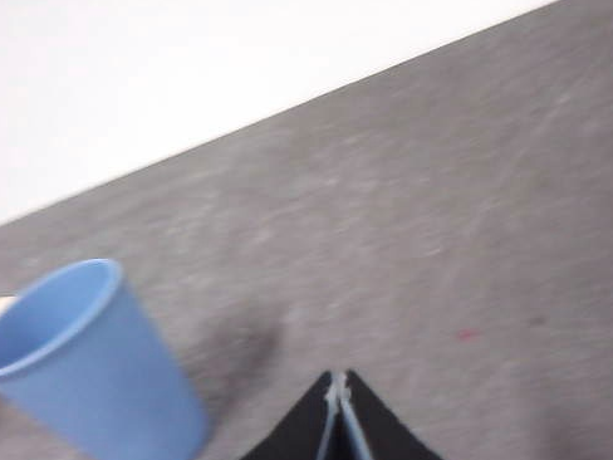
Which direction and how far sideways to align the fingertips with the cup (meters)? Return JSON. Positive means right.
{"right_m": -0.115}

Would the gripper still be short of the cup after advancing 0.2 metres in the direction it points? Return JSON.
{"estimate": false}

